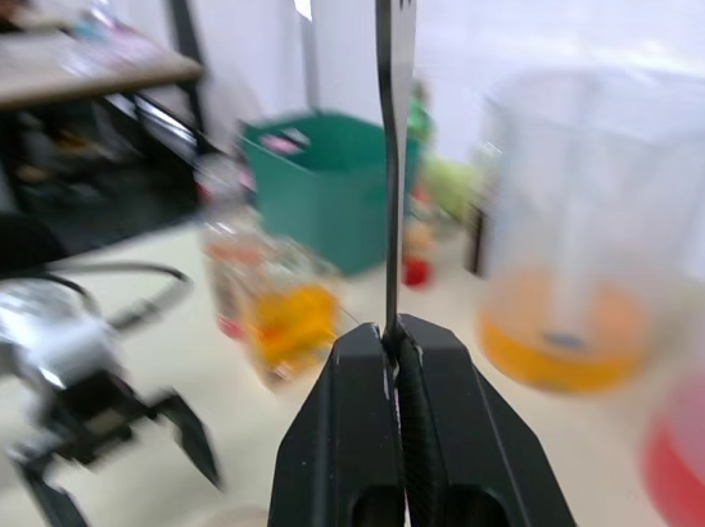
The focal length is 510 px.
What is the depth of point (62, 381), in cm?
30.3
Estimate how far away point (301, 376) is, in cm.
51.4
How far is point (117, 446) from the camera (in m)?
0.328
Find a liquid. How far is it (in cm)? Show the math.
Location: (290, 325)
Edges: (249, 343), (337, 321)
Apparent span = √((337 - 249)² + (343 - 321)²) = 91 px
Physical span ≈ 8.9 cm
Distance from the camera = focal length × physical span / apparent span = 510 × 8.9 / 91 = 49.9 cm
